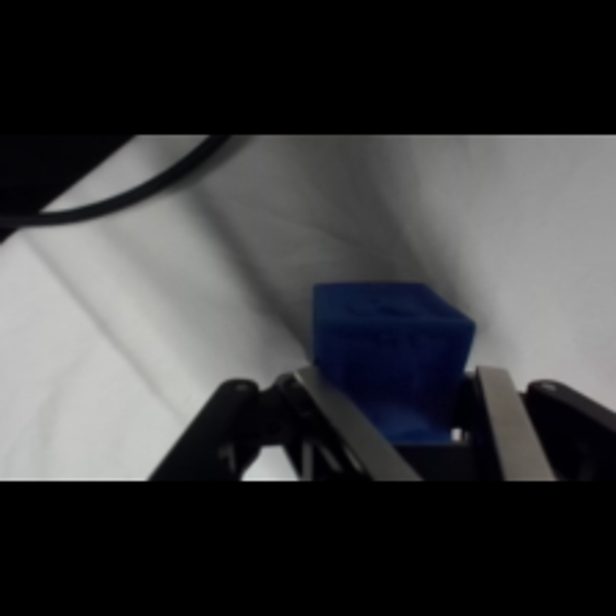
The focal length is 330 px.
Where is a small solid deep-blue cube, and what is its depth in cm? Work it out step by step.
Location: (400, 350)
Opposite edges: (317, 364), (466, 364)
Size in the image = 466 − 317 = 149 px
Actual size ≈ 5.2 cm
Depth = focal length × actual size / size in the image = 330 × 5.2 / 149 = 11.5 cm
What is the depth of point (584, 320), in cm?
17.2
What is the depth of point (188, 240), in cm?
16.7
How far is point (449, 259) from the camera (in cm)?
16.5
